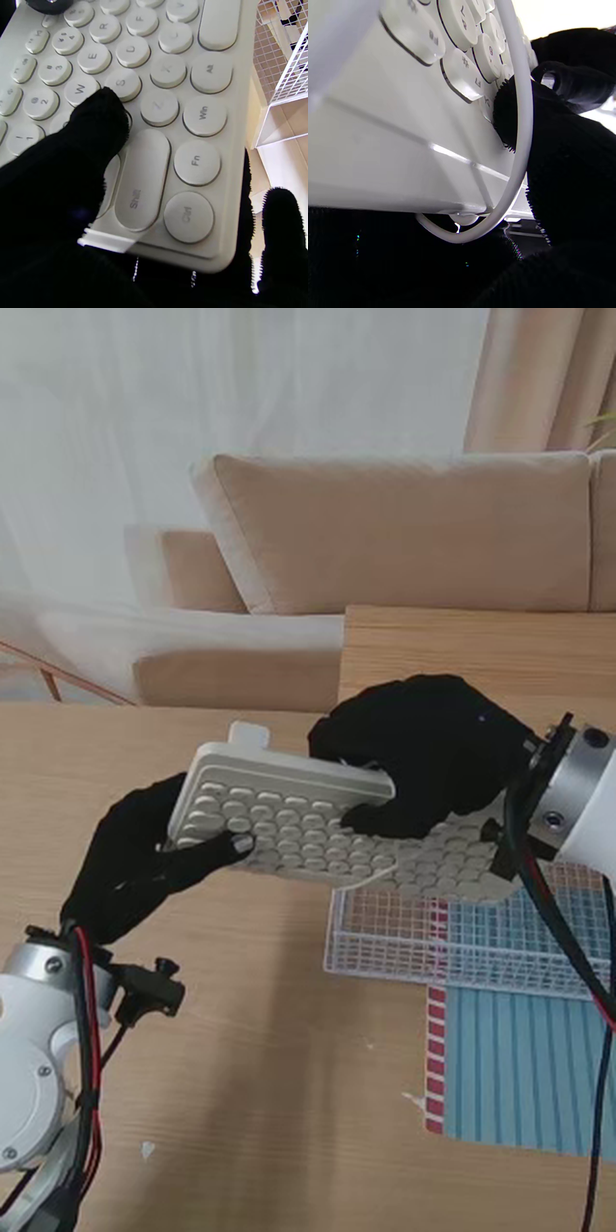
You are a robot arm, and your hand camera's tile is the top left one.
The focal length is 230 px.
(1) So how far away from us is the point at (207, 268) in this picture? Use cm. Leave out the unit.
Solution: 9.4
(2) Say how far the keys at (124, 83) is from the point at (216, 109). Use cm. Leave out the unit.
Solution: 4.9
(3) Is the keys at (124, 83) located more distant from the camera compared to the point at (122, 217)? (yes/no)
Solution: Yes.
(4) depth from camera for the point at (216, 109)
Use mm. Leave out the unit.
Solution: 113
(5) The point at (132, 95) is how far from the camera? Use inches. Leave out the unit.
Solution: 4.8
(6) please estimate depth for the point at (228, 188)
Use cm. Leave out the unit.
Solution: 10.3
